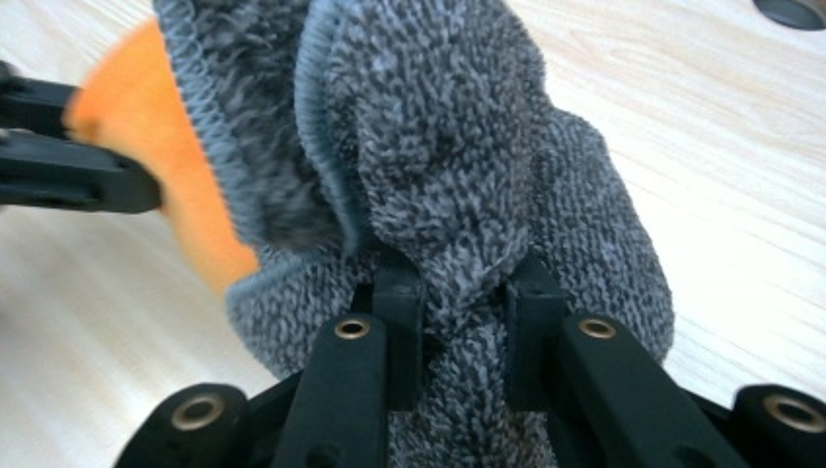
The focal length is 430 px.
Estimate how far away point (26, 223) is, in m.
0.229
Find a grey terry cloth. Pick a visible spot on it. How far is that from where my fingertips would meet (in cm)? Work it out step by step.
Where the fingertips would meet: at (445, 258), depth ≈ 11.2 cm
Grey terry cloth: at (382, 129), depth ≈ 6.6 cm
Forward = object depth − fingertip depth = 6.6 − 11.2 = -4.6 cm
Right of the fingertips ≈ -1.3 cm
Down from the fingertips ≈ -2.3 cm
Total distance = √(forward² + right² + down²) = √((-4.6)² + (-1.3)² + (-2.3)²) = 5.3 cm
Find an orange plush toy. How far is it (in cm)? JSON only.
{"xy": [125, 117], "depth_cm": 11.8}
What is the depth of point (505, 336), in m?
0.078
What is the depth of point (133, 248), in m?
0.217
